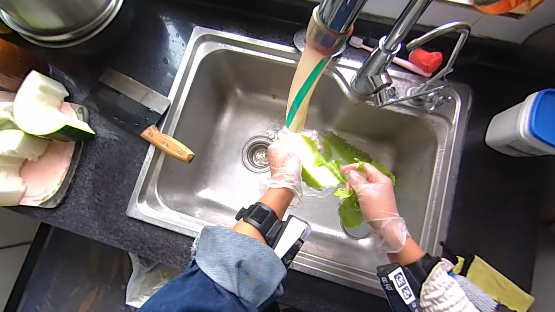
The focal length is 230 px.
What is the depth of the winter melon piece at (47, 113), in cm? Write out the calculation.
Edge pixels: (15, 123), (87, 123)
True span parallel to the image plane ≈ 15.3 cm
Apparent span = 87 - 15 = 72 px
Distance = focal length × true span / apparent span = 230 × 15.3 / 72 = 48.9 cm
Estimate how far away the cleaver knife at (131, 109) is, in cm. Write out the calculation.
Edge pixels: (89, 91), (194, 154)
True span parallel to the image plane ≈ 26.2 cm
Apparent span = √((194 - 89)² + (154 - 91)²) = 122 px
Distance = focal length × true span / apparent span = 230 × 26.2 / 122 = 49.4 cm
